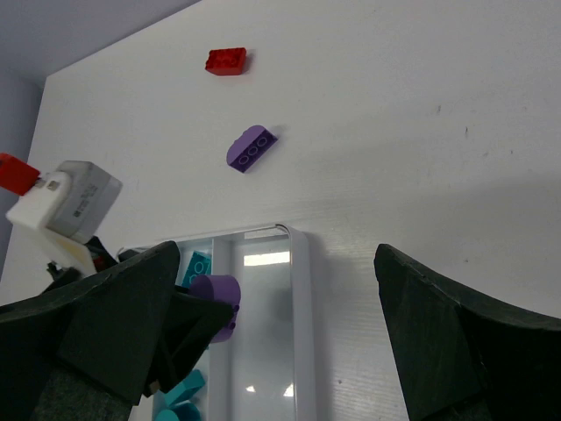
Seen from the camera, the surface at x=87, y=351 lies at a depth of 83 mm.
The distance from the camera to the purple rounded lego at x=252, y=147 comes out to 417 mm.
Of the surface at x=266, y=46 and the surface at x=480, y=74, the more remote from the camera is the surface at x=266, y=46.
From the lens, the surface at x=239, y=353 is about 383 mm away.
Measured point to point, the purple rounded lego at x=252, y=147 and the surface at x=139, y=91 are 313 mm apart.
By my estimate, the surface at x=417, y=254 is 322 mm from the camera.
